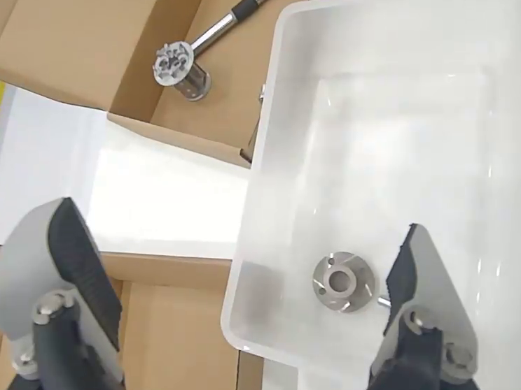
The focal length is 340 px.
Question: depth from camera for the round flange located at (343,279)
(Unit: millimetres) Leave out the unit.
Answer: 305

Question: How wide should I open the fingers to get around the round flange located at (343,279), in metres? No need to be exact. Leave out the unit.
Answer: 0.05

